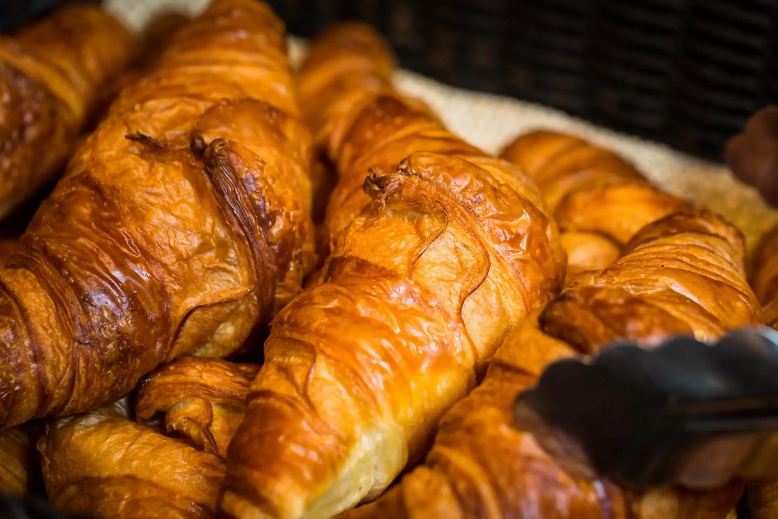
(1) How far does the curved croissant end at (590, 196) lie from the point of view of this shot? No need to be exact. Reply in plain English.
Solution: 40 centimetres or so.
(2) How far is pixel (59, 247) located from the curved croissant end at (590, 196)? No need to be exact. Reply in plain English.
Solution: It's about 19 centimetres.
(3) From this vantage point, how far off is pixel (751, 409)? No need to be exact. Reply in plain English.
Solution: The depth is 27 centimetres.
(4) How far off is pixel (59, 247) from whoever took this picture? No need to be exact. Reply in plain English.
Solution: About 33 centimetres.
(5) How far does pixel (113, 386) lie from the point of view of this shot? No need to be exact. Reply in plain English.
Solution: It's roughly 34 centimetres from the lens.
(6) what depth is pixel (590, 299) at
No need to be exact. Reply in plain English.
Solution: Approximately 30 centimetres.
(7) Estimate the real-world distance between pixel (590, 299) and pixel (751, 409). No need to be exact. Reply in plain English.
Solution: Around 5 centimetres.
